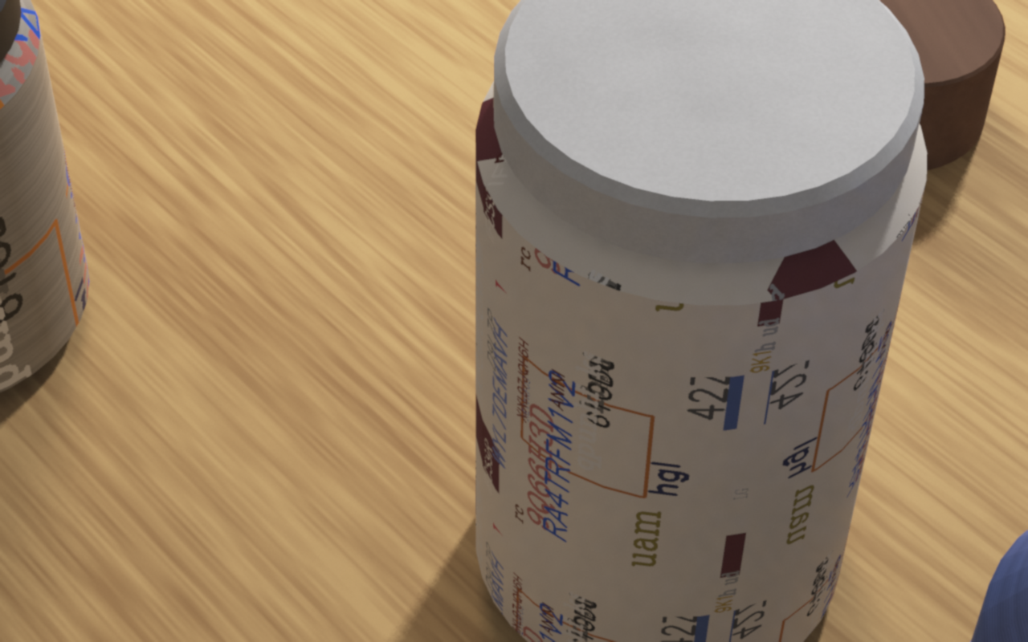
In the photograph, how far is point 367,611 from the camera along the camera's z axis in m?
0.469

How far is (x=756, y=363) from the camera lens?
37.0 cm

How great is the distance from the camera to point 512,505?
0.428 meters

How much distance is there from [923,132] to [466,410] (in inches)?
5.93

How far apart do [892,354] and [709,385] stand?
0.533ft

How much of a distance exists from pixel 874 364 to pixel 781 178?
6.1cm

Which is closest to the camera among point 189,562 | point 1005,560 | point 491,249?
point 1005,560

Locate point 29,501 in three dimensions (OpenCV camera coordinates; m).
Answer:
(-0.115, 0.043, 0.488)

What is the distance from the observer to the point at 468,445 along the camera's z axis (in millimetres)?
502

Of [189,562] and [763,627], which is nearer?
[763,627]

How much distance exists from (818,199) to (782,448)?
6.2 cm

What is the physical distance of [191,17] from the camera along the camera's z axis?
61.1cm

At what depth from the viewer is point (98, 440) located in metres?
0.502

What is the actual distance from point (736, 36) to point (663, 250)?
4.8 centimetres

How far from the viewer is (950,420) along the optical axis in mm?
509

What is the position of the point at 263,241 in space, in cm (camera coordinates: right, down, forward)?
(-6.6, -2.1, 54.8)

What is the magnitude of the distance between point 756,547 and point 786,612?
32 mm

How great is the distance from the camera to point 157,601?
470 millimetres

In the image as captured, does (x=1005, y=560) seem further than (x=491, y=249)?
No

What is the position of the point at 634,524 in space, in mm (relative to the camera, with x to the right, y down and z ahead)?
(24, 40, 406)

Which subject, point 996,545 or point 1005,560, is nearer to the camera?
point 1005,560

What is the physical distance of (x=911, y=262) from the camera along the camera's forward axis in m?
0.546

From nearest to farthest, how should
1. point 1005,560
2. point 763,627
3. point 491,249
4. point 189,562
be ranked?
point 1005,560 < point 491,249 < point 763,627 < point 189,562
